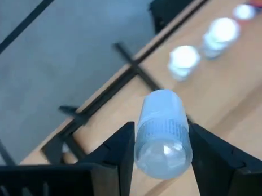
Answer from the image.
Camera-to-small whitish medicine bottle located at [162, 127] range? approx. 8.7 cm
Need depth of the surface at [148, 26] from the camera. approx. 136.8 cm
In this picture, how far from the camera is the surface at [226, 87]? approx. 34.7 cm
Say the depth of the surface at [86, 22]. approx. 150.8 cm
